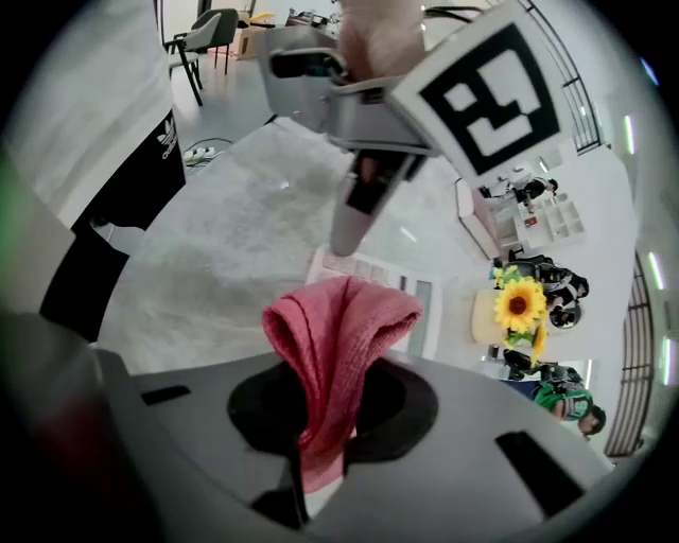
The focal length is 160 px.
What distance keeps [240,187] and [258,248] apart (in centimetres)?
7.1

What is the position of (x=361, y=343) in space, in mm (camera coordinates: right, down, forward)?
(11, 35, 69)

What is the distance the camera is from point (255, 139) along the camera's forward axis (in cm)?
15.8

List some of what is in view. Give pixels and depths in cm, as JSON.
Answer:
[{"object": "pink-red cloth", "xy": [333, 329], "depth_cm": 8.5}]

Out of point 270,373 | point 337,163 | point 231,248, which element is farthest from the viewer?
point 337,163

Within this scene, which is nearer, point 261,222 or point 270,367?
point 270,367

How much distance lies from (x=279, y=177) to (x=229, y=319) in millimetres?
155

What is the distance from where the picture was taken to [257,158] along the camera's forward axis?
0.155 metres

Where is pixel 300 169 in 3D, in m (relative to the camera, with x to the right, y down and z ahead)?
(-0.045, -0.118, 0.176)

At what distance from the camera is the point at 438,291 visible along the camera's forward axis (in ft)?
0.553

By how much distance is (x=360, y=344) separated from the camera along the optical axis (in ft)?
0.225

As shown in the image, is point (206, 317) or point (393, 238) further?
point (393, 238)

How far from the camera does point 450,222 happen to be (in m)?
0.310

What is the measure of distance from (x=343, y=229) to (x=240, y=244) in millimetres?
96

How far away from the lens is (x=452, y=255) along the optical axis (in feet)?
0.941

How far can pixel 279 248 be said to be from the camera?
150 millimetres

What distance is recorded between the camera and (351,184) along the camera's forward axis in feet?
0.296

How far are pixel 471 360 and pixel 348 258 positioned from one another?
0.391 metres
